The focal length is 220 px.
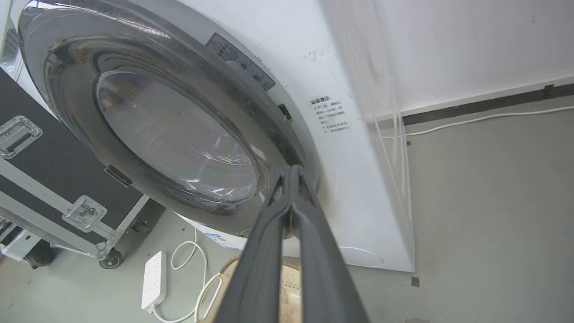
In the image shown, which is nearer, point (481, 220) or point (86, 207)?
point (481, 220)

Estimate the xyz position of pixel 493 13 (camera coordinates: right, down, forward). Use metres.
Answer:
(0.503, -0.351, 0.503)

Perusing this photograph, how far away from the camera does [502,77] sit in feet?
1.932

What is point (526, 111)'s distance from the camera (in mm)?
605

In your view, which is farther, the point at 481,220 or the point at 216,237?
the point at 216,237

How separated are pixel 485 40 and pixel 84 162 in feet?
4.852

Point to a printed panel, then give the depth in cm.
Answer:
(329, 114), 22.7 cm

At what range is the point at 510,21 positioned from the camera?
500 mm

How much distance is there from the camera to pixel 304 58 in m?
0.194

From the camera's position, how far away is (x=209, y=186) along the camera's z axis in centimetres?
47.9

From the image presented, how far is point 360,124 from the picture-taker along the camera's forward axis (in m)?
0.224

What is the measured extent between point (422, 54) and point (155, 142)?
725 mm

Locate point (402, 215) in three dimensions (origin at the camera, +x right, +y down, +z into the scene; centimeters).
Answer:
(18.6, 9.0, 34.7)

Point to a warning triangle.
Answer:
(216, 45)

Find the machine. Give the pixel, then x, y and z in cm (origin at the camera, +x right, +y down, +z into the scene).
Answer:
(359,201), at (10.7, 6.2, 32.0)

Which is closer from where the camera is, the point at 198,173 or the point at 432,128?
the point at 198,173

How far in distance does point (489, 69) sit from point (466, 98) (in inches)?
3.80

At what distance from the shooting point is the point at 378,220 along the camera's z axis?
34.0cm

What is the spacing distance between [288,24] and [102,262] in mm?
1435

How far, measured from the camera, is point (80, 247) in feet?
2.855
